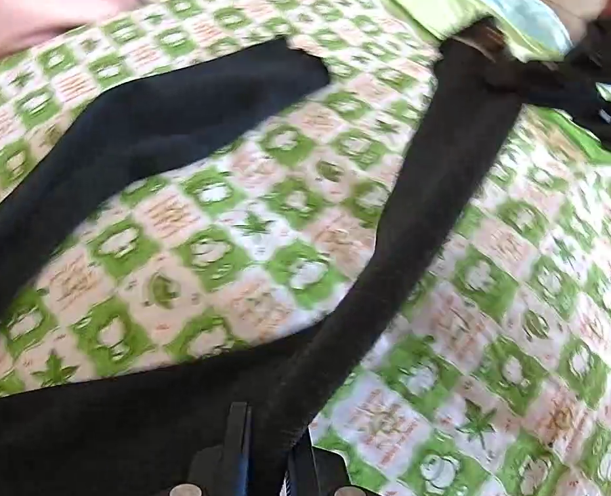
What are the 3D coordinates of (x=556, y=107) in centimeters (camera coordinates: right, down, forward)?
(13.2, -7.9, 17.5)

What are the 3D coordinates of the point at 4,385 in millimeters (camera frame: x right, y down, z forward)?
(-175, 74, 178)

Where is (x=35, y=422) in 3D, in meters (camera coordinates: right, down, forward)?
(-0.139, 0.085, 0.159)

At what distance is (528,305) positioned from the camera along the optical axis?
252 millimetres

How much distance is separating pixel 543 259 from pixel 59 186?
0.361 m

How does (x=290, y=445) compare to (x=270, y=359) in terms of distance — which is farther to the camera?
(x=270, y=359)

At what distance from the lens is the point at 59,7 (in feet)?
1.097

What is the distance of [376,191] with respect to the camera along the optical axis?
1.014 ft

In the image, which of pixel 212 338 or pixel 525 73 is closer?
pixel 525 73

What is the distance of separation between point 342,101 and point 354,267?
7.62 inches

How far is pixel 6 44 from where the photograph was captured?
0.307 meters

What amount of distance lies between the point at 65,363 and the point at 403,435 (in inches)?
7.79

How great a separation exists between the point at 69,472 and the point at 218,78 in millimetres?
332

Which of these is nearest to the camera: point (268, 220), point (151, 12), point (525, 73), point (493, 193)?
point (525, 73)

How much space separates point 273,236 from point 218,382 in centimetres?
11.4

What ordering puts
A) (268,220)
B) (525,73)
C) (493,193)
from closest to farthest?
(525,73), (268,220), (493,193)

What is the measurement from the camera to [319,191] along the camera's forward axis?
0.309m

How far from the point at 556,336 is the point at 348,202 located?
0.593 feet

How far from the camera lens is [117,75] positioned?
13.64 inches

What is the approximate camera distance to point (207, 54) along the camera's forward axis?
395mm

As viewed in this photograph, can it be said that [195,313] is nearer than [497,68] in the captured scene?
No

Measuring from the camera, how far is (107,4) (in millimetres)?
385

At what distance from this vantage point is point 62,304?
21.7cm
